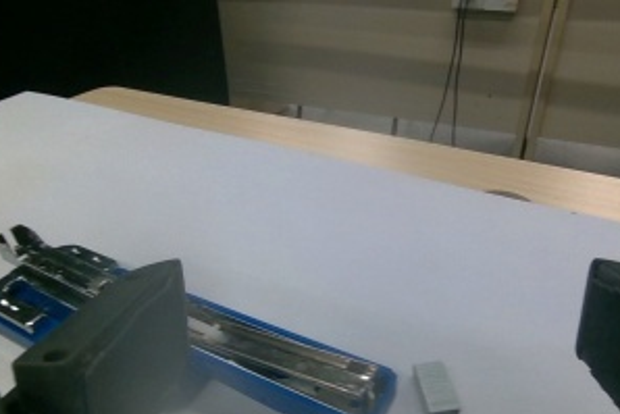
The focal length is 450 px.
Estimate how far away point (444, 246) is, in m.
0.268
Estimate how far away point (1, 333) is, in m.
0.224
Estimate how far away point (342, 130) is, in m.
0.456
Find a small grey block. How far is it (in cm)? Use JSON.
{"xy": [435, 390], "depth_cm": 18.3}
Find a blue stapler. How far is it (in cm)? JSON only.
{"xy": [325, 387], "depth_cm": 15.0}
